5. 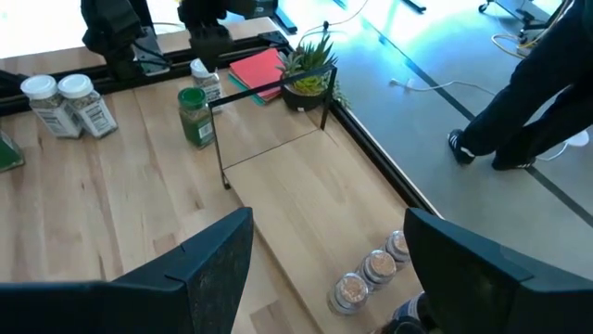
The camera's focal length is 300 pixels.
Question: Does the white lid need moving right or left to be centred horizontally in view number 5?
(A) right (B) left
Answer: A

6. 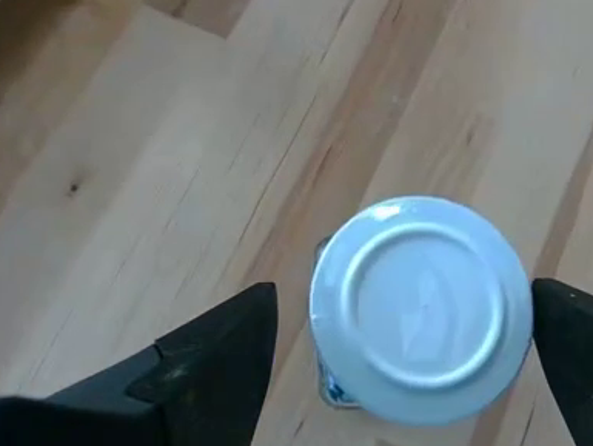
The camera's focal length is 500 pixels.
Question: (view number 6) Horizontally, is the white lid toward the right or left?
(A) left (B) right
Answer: B

